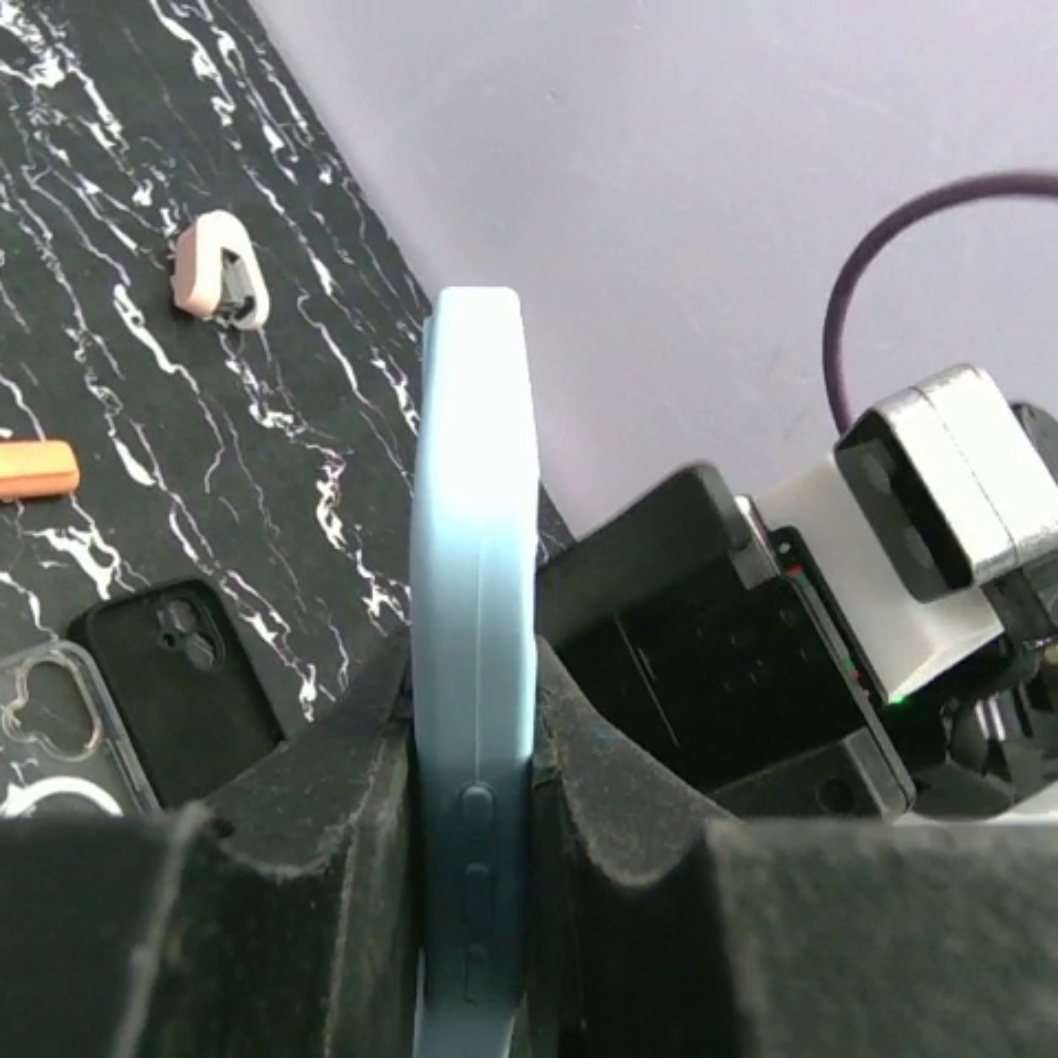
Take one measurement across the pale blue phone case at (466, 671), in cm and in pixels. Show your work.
Actual size ~ 1.2 cm
Edge pixels: (413, 671), (534, 673)
Size in the image = sqrt((534 - 413)**2 + (673 - 671)**2) = 121 px
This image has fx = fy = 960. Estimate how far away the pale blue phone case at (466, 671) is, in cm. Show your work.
Depth = focal length * actual size / size in the image = 960 * 1.2 / 121 = 9.5 cm
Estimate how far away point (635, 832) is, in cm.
7.5
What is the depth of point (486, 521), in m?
0.09
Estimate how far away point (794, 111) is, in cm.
62.4
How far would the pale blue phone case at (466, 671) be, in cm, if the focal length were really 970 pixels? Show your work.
Depth = focal length * actual size / size in the image = 970 * 1.2 / 121 = 9.6 cm
